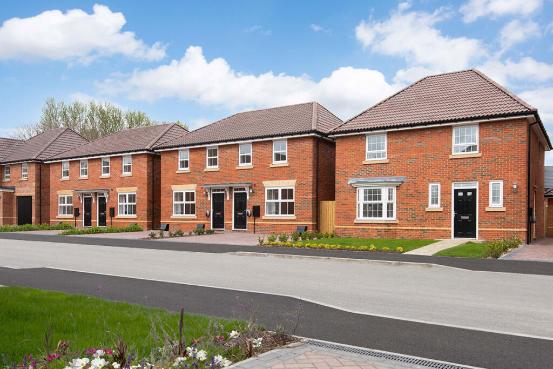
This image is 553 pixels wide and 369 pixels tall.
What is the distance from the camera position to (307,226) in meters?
25.1

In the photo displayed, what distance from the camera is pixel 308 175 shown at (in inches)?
993

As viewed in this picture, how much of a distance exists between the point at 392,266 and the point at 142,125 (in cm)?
5267

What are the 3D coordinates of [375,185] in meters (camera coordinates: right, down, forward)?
(4.71, 0.05, 22.52)

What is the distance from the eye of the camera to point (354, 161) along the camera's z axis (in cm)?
2330

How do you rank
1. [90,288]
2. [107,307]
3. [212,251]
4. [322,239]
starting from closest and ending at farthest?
[107,307], [90,288], [212,251], [322,239]

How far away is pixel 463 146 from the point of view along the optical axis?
20656 millimetres

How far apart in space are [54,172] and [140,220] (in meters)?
11.0

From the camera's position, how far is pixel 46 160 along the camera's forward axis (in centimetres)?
3866

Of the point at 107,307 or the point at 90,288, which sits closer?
the point at 107,307

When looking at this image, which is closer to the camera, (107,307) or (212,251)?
(107,307)

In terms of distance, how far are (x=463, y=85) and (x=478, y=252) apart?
422 inches

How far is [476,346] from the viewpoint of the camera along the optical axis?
545 cm

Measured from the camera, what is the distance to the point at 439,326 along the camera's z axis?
6.36m

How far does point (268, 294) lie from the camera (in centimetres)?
859

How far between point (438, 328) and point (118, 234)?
24.3m

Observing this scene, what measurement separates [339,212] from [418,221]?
4.01m

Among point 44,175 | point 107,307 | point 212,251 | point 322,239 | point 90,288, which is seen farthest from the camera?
point 44,175

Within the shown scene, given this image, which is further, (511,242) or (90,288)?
(511,242)

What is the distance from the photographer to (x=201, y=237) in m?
24.3

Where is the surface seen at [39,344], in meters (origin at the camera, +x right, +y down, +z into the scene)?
(-2.57, 1.74, 5.10)

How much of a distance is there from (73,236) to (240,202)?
30.8 ft

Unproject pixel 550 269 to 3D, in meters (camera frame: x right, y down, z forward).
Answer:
(6.86, 2.14, 11.81)
